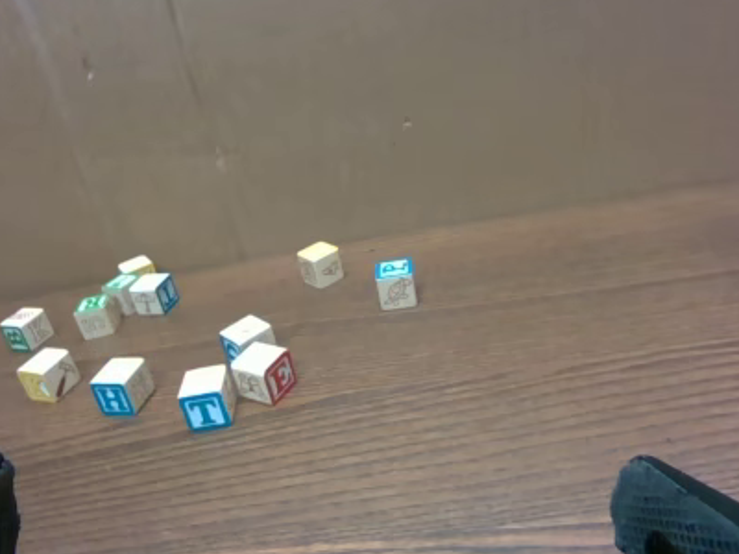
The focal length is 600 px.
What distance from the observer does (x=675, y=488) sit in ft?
0.278

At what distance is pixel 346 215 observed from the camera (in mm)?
629

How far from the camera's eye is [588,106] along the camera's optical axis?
577mm

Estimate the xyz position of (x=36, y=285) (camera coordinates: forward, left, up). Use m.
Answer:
(0.677, 0.392, -0.010)

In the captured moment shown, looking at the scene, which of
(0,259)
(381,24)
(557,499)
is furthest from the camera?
(0,259)

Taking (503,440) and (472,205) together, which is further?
(472,205)

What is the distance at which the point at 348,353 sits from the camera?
1.490ft

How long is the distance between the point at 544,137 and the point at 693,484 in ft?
1.793

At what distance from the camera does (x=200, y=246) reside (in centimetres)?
64.8

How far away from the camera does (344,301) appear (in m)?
0.525

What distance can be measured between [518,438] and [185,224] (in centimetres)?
43.1

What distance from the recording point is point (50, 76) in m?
0.563

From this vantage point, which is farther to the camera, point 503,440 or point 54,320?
point 54,320

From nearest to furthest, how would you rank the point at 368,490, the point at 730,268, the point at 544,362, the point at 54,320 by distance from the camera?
1. the point at 368,490
2. the point at 544,362
3. the point at 730,268
4. the point at 54,320

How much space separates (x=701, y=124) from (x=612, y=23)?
13.5cm

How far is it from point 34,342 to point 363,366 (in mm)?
327

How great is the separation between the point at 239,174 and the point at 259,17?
153 mm

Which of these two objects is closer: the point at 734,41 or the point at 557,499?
the point at 557,499

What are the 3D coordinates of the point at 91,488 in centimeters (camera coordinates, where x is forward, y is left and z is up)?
(36.9, 17.6, -13.4)

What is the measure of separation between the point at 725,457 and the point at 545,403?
94 mm

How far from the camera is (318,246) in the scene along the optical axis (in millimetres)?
562

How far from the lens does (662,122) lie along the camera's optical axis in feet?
1.920

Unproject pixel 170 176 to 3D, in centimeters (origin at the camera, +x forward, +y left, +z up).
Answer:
(61.0, 20.7, 10.5)
